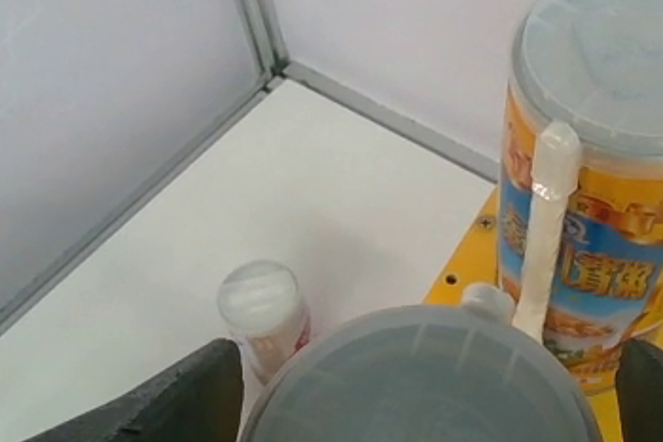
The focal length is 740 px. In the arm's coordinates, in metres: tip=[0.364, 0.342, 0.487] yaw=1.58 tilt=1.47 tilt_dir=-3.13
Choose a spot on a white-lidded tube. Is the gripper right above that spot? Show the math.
White-lidded tube: at (555, 154)
Where the gripper would land: (428, 352)
Offset right in the image ~ 0.029 m
Offset up in the image ~ 0.049 m
Image right, in the arm's axes = (cos(yaw), sin(yaw)) = (cos(1.58), sin(1.58)) = (-0.009, 1.000)
Image up, in the arm's axes = (-sin(yaw), cos(yaw)) = (-1.000, -0.009)
Move = offset right * image right + offset up * image up = 0.029 * (-0.009, 1.000) + 0.049 * (-1.000, -0.009) = (-0.049, 0.029) m
Target = tip + move = (0.364, 0.342) + (-0.049, 0.029) = (0.315, 0.371) m
Distance to move = sqrt((-0.049)**2 + 0.029**2) = 0.057 m
Lined up (within 0.02 m)? 0.057 >= 0.02, so no
